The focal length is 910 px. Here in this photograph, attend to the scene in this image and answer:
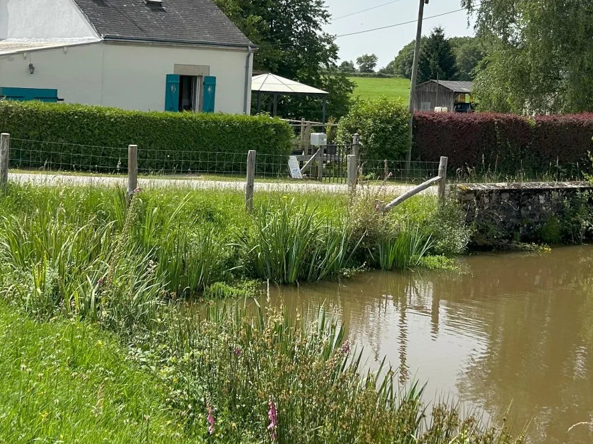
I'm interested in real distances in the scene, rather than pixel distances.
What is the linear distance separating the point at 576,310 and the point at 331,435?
7666 mm

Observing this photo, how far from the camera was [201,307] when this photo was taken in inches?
390

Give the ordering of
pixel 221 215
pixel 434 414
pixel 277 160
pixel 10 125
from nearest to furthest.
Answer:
pixel 434 414
pixel 221 215
pixel 10 125
pixel 277 160

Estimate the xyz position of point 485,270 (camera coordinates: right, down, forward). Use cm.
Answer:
(292, 73, 1447)

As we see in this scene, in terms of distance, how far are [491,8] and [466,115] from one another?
341 inches

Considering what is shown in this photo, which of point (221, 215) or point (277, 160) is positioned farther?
point (277, 160)

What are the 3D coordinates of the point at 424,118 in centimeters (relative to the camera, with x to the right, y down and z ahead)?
(300, -246, 2159)

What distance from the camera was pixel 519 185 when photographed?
55.9 feet

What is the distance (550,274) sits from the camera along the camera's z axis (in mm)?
14608

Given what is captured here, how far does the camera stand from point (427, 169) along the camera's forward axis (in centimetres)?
2134

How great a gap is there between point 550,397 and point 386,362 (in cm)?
156

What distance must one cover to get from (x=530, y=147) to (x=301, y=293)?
12652 mm

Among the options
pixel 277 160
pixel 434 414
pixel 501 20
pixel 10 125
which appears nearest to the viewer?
pixel 434 414

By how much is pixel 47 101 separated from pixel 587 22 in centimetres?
1627

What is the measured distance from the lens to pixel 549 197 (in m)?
17.5

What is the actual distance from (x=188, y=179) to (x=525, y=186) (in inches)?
243

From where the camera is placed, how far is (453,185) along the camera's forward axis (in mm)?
16172

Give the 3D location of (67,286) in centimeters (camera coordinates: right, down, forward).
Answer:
(-201, 56, 800)

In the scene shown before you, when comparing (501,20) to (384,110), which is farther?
(501,20)

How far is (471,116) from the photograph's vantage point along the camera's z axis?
22133 mm

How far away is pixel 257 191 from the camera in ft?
47.8

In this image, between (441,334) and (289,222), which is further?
(289,222)

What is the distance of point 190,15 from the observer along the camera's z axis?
27.7 metres
